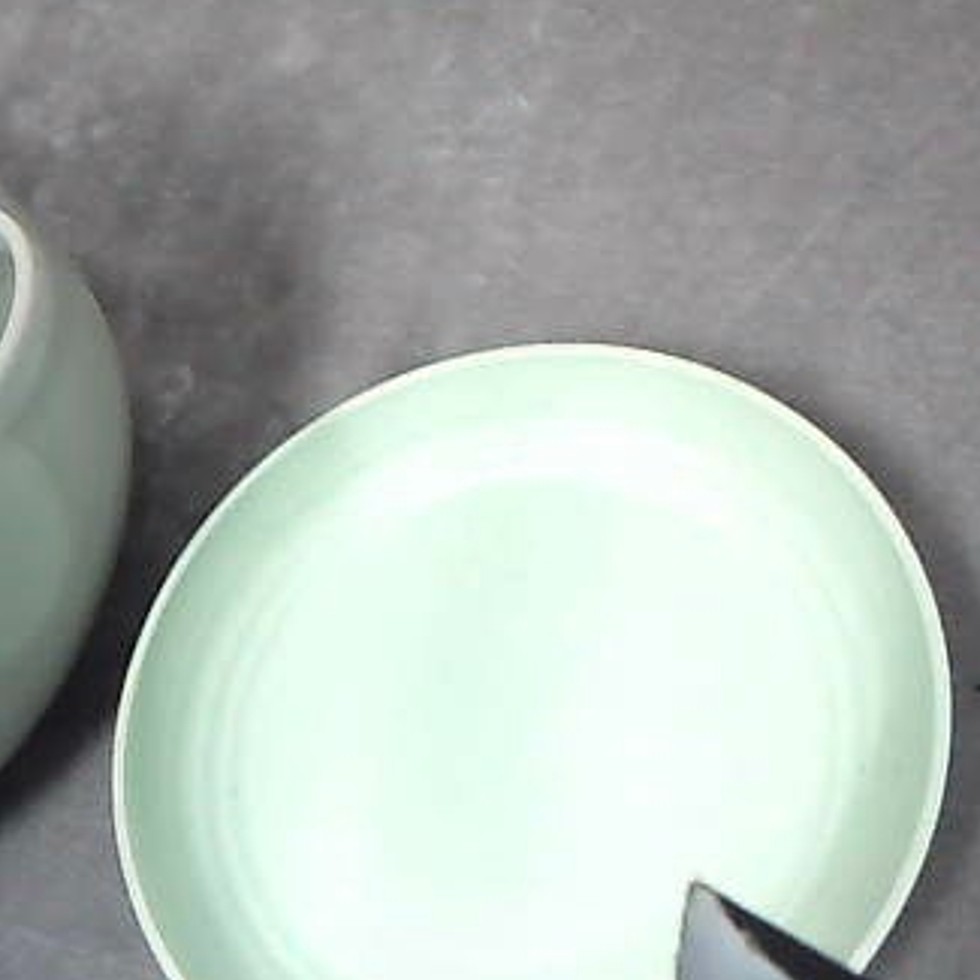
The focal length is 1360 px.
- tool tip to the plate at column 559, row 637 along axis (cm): 21
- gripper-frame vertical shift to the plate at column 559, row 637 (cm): down: 5
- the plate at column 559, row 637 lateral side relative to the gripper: right
